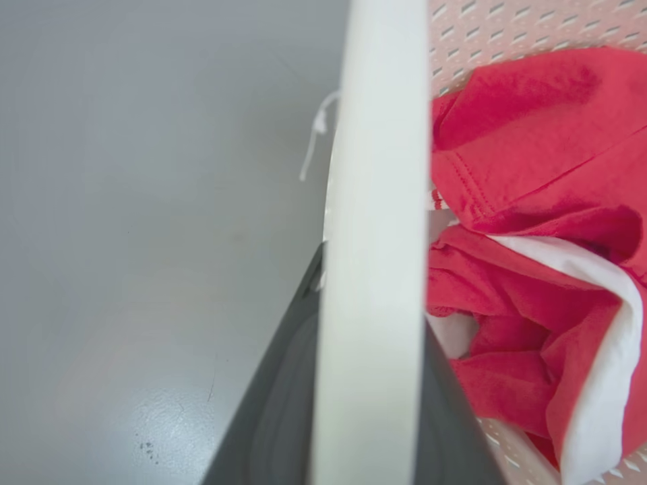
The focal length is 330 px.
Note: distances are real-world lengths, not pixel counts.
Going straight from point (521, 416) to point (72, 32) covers 370 millimetres.
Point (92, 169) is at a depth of 242 millimetres.
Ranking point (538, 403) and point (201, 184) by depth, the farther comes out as point (201, 184).
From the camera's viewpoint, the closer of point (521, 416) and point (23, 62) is point (521, 416).
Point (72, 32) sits 235 millimetres from the camera.
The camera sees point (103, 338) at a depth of 241 millimetres.
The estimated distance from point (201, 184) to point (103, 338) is 130 millimetres.
